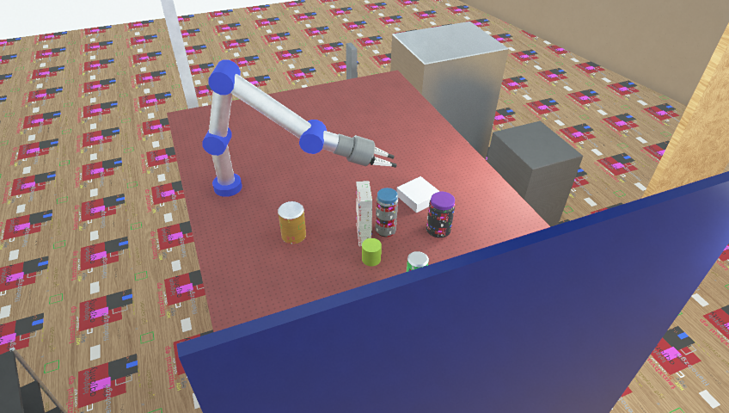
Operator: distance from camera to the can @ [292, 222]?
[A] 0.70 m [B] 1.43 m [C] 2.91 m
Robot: B
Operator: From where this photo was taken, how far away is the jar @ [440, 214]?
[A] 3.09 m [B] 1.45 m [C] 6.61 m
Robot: B
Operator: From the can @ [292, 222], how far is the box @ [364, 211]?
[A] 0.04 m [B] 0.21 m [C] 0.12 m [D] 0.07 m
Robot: B
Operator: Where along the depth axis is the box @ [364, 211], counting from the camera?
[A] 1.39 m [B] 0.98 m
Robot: A
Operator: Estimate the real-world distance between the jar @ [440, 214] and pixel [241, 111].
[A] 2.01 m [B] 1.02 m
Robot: B
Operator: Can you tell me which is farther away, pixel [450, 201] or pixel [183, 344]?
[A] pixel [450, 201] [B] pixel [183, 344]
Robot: A
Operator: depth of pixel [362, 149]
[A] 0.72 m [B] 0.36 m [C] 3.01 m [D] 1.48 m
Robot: D
